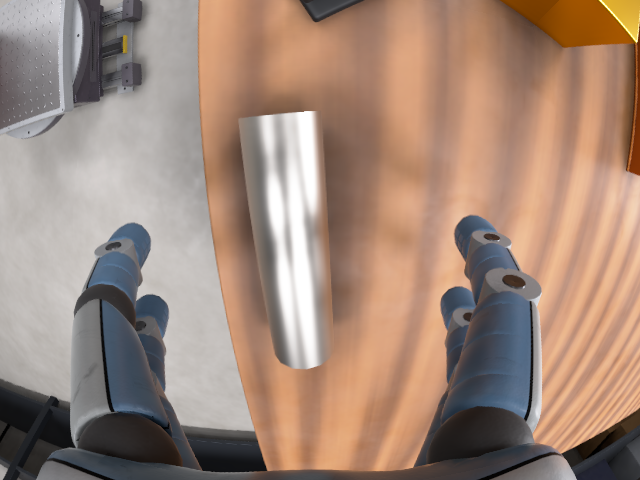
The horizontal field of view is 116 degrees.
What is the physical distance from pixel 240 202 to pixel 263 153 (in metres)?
0.049

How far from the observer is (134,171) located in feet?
2.932

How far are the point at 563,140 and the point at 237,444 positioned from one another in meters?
1.746

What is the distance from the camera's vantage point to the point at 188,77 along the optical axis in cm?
79.3

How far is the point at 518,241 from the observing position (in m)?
0.180

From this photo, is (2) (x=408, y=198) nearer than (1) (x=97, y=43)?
Yes

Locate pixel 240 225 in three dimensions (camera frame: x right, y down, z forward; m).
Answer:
(-0.043, -0.008, 0.167)

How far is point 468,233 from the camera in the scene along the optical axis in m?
0.116

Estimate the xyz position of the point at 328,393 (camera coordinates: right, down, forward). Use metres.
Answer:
(0.007, 0.119, 0.225)

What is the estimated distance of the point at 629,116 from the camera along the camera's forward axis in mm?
144

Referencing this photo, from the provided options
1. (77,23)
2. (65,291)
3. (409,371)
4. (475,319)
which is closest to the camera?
(475,319)

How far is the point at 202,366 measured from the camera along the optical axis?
48.86 inches

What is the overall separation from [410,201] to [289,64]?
0.312ft

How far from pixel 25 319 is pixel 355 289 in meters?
1.901

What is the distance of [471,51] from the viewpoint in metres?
0.133

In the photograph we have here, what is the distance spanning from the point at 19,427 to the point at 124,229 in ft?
11.034

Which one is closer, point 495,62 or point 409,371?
point 495,62

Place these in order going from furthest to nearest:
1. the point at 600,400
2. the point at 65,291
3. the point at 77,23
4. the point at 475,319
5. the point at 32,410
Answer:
the point at 32,410, the point at 65,291, the point at 77,23, the point at 600,400, the point at 475,319

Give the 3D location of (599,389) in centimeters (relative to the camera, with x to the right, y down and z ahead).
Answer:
(40.2, 21.5, 28.9)

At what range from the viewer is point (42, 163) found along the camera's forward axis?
84.1cm

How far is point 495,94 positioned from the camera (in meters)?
0.142

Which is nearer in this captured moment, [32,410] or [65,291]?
[65,291]

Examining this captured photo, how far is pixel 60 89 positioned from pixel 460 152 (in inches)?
33.98
